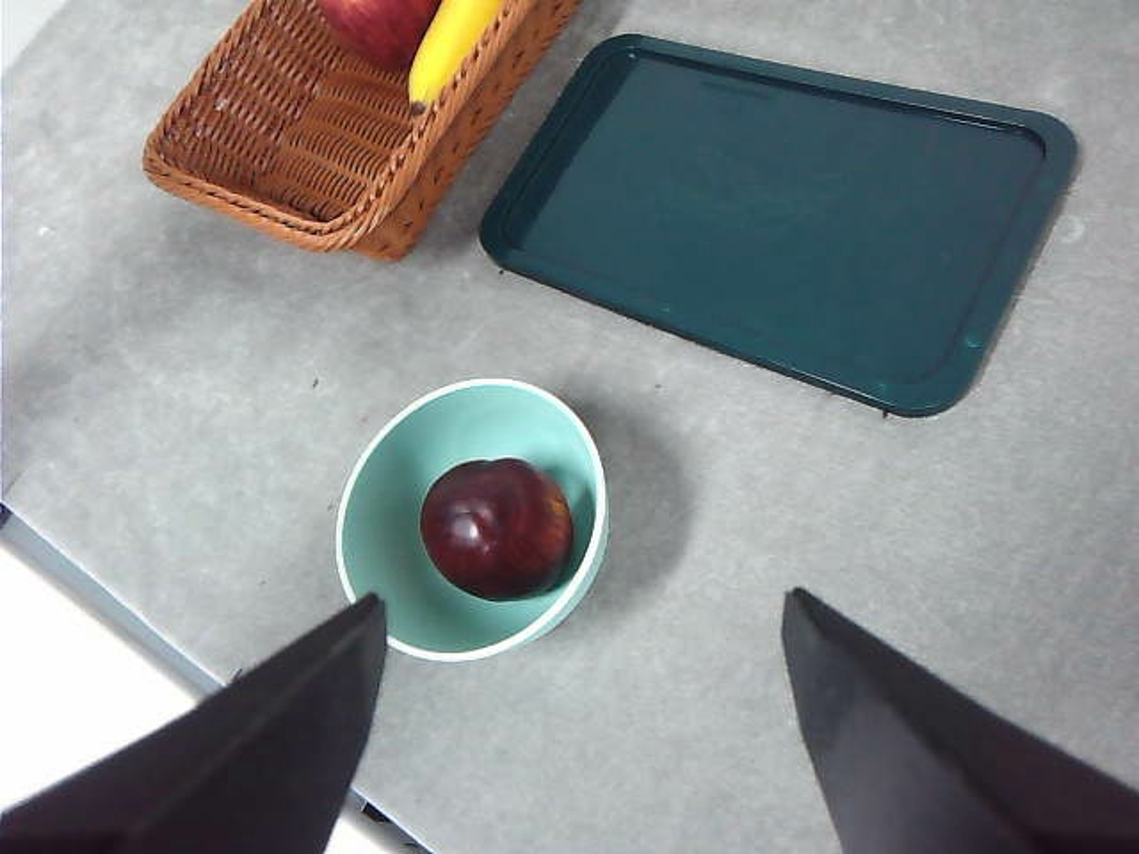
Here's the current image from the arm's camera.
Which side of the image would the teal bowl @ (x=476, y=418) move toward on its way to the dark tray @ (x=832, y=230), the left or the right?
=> right
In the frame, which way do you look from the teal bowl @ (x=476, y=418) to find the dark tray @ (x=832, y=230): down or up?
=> up
